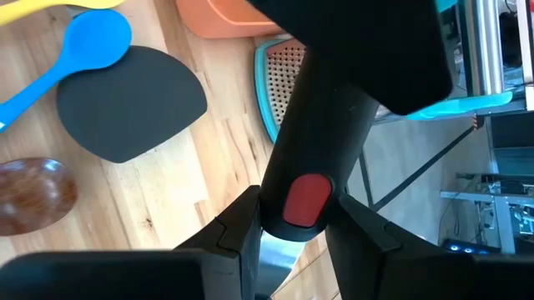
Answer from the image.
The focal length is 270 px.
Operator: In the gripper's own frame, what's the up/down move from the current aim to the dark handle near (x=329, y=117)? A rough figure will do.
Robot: Up by 4 centimetres
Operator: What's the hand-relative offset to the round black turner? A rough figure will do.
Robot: Left by 14 centimetres, up by 1 centimetre and forward by 16 centimetres
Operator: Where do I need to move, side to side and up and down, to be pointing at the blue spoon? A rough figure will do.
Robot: Left by 16 centimetres and up by 6 centimetres
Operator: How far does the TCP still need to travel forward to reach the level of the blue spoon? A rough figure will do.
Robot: ~17 centimetres
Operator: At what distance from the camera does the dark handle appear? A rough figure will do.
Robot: ~8 centimetres
